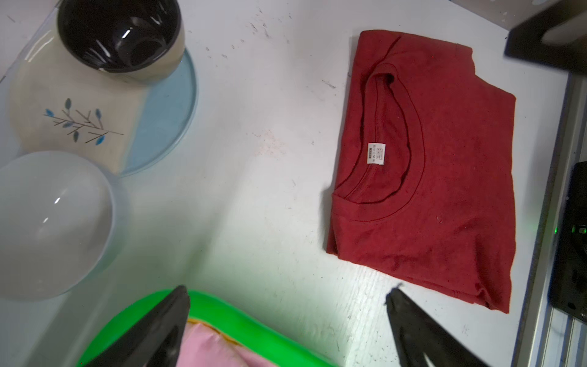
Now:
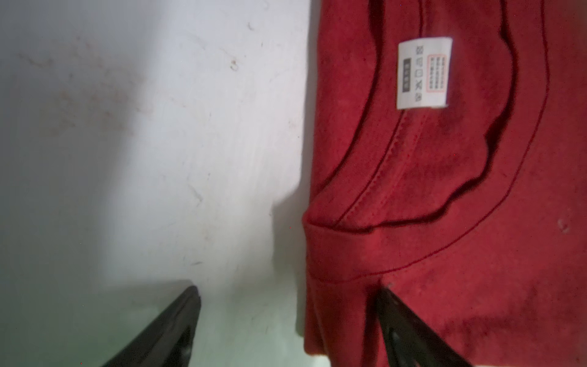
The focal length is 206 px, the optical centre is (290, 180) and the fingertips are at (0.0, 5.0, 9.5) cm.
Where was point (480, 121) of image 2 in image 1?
[397, 171]
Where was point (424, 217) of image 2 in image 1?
[376, 202]
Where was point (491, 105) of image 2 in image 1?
[401, 166]
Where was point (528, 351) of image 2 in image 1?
[423, 271]
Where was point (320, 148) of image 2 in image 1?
[339, 172]
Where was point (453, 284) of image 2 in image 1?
[390, 235]
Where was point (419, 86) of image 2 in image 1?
[373, 156]
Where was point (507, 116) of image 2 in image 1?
[407, 171]
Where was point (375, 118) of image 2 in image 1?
[359, 165]
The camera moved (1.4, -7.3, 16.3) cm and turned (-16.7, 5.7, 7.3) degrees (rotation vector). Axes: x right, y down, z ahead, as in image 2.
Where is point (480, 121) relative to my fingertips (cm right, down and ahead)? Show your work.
Match in image 1: (397, 171)
Lens distortion: small
Corrected for the turn = (397, 171) rotated by (16.7, -5.7, -7.3) degrees = (372, 97)
Parallax in x = 372 − 480 = -108 px
Pixels from centre = 372 − 290 = 82 px
Depth = (focal length × move right − pixels from centre × move ahead) ÷ parallax = (206 × 1.4 − 82 × 16.3) ÷ (-108) = (288.4 − 1336.6) ÷ (-108) = -1048.2 ÷ (-108) = 9.7 cm
Right of the camera ≈ 9.0 cm
Down from the camera ≈ -2.6 cm
From the fingertips = (right, down, depth) − fingertips = (9.0, -2.6, 9.7) − (0.0, 5.0, 9.5) = (9.0, -7.6, 0.2) cm
Would closing now pinch that exact spot? no
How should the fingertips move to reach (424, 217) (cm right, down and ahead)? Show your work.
Match in image 1: (376, 202)
Lens distortion: small
Corrected for the turn = (376, 202) rotated by (16.7, -5.7, -7.3) degrees = (352, 132)
Parallax in y = 132 − 217 = -85 px
Pixels from centre = 132 − 180 = -48 px
Depth = (focal length × move down − pixels from centre × move ahead) ÷ parallax = (206 × (-7.3) − (-48) × 16.3) ÷ (-85) = (-1503.8 − (-782.4)) ÷ (-85) = -721.4 ÷ (-85) = 8.5 cm
Right of the camera = (x − centre x) × depth ÷ focal length = (424 − 290) × 8.5 ÷ 206 = 5.5 cm
Down from the camera = (y − centre y) × depth ÷ focal length = (217 − 180) × 8.5 ÷ 206 = 1.5 cm
From the fingertips = (right, down, depth) − fingertips = (5.5, 1.5, 8.5) − (0.0, 5.0, 9.5) = (5.5, -3.5, -1.0) cm
Would closing now pinch that exact spot? no
